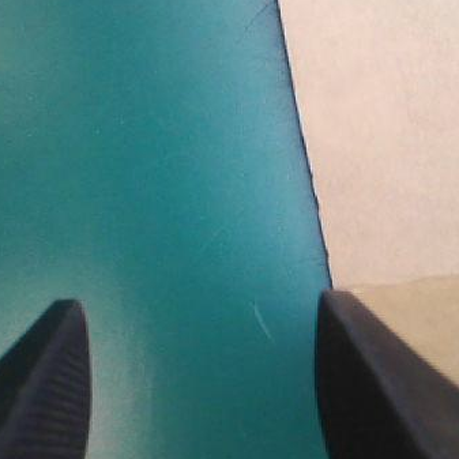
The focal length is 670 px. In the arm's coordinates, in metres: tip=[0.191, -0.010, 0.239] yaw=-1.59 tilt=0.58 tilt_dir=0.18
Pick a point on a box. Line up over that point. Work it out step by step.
Box: pixel (420, 38)
Spot straight below the gripper: (253, 320)
Offset right in the picture ≈ 0.078 m
Offset up in the picture ≈ 0.120 m
Picture right, in the arm's axes = (cos(yaw), sin(yaw)) = (cos(-1.59), sin(-1.59)) = (-0.019, -1.000)
Picture up, in the arm's axes = (-sin(yaw), cos(yaw)) = (1.000, -0.019)
Move = offset right × picture right + offset up × picture up = 0.078 × (-0.019, -1.000) + 0.120 × (1.000, -0.019) = (0.119, -0.080) m
Target = tip + move = (0.191, -0.010) + (0.119, -0.080) = (0.310, -0.090) m
Length of the move = √(0.119² + (-0.080)²) = 0.143 m
Lined up before the move (within 0.02 m)? 0.143 ≥ 0.02, so no
